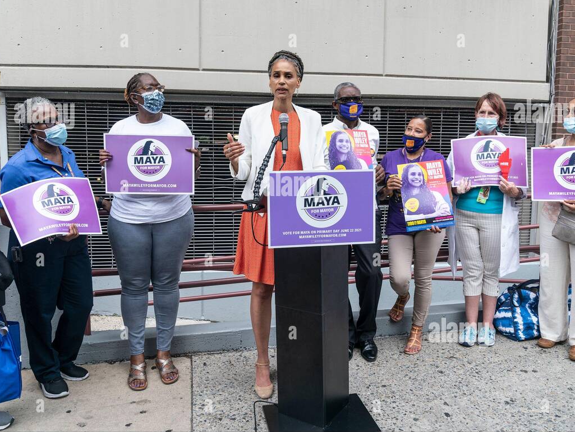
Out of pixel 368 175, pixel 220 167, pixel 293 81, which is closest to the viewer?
pixel 368 175

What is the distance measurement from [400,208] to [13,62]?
600 centimetres

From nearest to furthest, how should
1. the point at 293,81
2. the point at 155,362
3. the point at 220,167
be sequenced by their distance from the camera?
1. the point at 293,81
2. the point at 155,362
3. the point at 220,167

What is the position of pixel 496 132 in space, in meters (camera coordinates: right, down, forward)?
(2.02, -0.81, 4.59)

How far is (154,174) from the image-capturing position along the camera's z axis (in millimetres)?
3634

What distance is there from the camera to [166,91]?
746 cm

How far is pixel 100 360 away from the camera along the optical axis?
436cm

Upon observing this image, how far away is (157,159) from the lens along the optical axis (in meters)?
3.64

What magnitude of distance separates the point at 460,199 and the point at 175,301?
2.81m

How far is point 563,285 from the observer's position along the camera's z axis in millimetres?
4581

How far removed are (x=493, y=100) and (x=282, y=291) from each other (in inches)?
112

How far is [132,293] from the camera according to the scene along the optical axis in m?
3.86

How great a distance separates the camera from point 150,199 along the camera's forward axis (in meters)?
3.75

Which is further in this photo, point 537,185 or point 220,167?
point 220,167

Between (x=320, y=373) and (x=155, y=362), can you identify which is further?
(x=155, y=362)

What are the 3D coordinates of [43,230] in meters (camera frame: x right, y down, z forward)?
(-1.71, 0.10, 3.39)

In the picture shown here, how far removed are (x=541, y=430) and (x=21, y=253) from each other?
3934mm

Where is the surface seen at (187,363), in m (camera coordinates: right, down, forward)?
(-0.90, 1.33, 4.34)

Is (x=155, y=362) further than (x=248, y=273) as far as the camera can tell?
Yes

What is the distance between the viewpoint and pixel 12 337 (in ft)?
10.9

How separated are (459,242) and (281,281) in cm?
224

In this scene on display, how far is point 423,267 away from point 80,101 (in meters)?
5.71

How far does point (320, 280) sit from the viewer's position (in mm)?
2947
